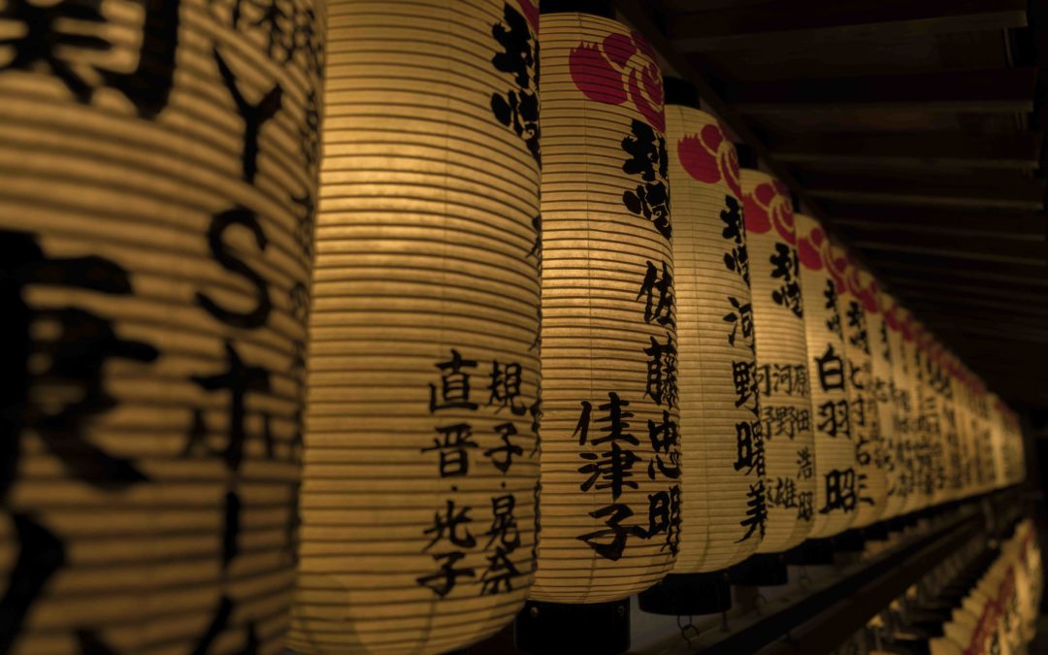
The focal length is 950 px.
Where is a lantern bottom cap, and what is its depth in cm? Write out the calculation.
Position in the image: (689, 594)
Edges: (638, 600), (731, 590)
Size in pixels = √((731 - 638)² + (600 - 590)²) = 94 px
Actual size ≈ 11.4 cm
Depth = focal length · actual size / size in pixels = 950 · 11.4 / 94 = 115.2 cm
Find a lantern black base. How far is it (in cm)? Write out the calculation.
Position in the image: (573, 628)
Edges: (513, 629), (629, 627)
Size in pixels = √((629 - 513)² + (629 - 627)²) = 116 px
Actual size ≈ 11.3 cm
Depth = focal length · actual size / size in pixels = 950 · 11.3 / 116 = 92.5 cm
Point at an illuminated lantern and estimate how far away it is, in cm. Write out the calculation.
Position in the image: (605, 318)
Edges: (602, 16), (605, 604)
Size in pixels = √((605 - 602)² + (604 - 16)²) = 588 px
Actual size ≈ 53.4 cm
Depth = focal length · actual size / size in pixels = 950 · 53.4 / 588 = 86.3 cm
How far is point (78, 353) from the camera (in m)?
0.481
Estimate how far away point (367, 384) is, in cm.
63.0
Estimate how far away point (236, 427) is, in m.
0.528
